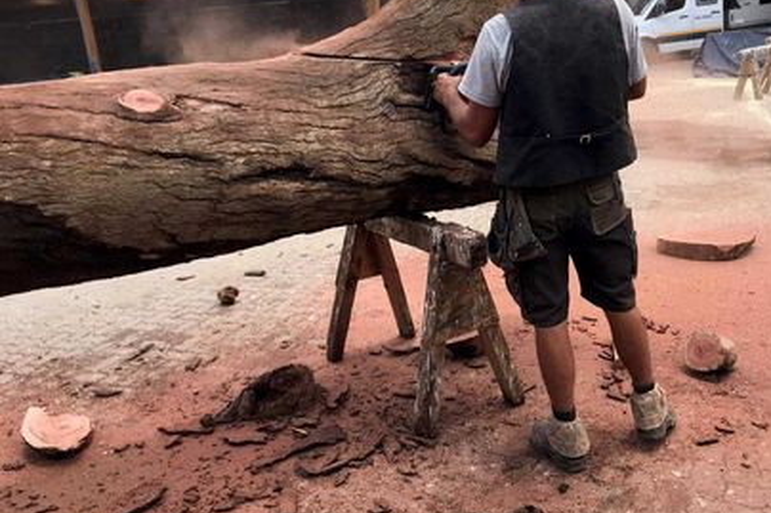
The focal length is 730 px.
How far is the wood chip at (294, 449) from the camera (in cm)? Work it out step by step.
Edges: (251, 465), (345, 432)
Actual size ≈ 40.0 cm
Size in pixels = sqrt((345 - 251)^2 + (465 - 432)^2) = 100 px
Depth = focal length * actual size / size in pixels = 730 * 40.0 / 100 = 292.0 cm
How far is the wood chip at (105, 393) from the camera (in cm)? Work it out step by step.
Edges: (91, 392), (123, 392)
Actual size ≈ 16.0 cm
Size in pixels = 123 - 91 = 32 px
Depth = focal length * actual size / size in pixels = 730 * 16.0 / 32 = 365.0 cm
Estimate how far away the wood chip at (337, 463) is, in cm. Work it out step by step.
Edges: (297, 473), (386, 437)
Actual size ≈ 37.2 cm
Size in pixels = sqrt((386 - 297)^2 + (473 - 437)^2) = 96 px
Depth = focal length * actual size / size in pixels = 730 * 37.2 / 96 = 282.9 cm
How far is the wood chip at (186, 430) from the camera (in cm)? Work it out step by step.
Edges: (160, 432), (213, 430)
Actual size ≈ 23.4 cm
Size in pixels = sqrt((213 - 160)^2 + (432 - 430)^2) = 53 px
Depth = focal length * actual size / size in pixels = 730 * 23.4 / 53 = 322.3 cm
